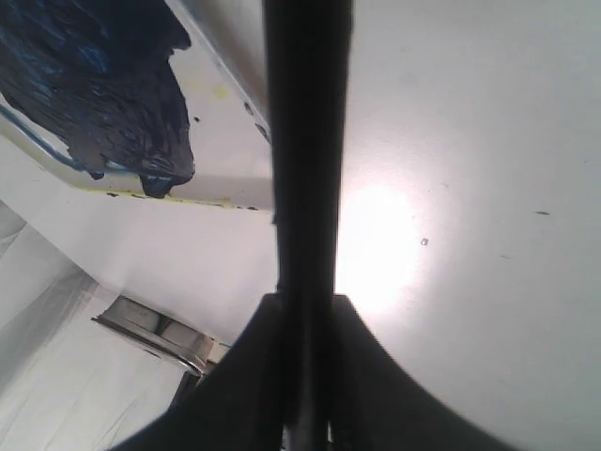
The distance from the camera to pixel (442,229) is 8.1 in.
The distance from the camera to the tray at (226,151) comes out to 9.1 in.
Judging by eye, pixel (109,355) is 46.6 in from the camera.
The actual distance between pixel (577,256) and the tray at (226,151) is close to 6.3 in.
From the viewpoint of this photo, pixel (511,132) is 5.7 in away.
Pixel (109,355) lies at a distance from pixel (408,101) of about 48.3 in.
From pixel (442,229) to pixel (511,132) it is 2.8 in.
